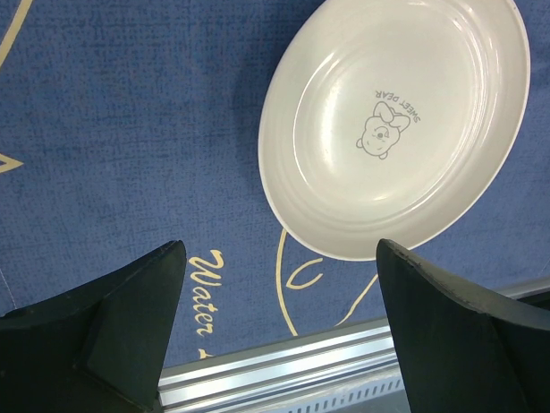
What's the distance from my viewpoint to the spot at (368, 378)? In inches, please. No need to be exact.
Maybe 16 in.
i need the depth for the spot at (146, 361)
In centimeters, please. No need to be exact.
The spot at (146, 361) sits about 11 cm away.
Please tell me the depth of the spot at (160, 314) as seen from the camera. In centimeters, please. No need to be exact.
The depth is 12 cm.
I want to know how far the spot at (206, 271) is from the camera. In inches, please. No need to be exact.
I'd say 11 in.
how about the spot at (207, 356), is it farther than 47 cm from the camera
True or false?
False
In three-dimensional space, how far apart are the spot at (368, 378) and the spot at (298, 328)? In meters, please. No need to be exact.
0.15 m
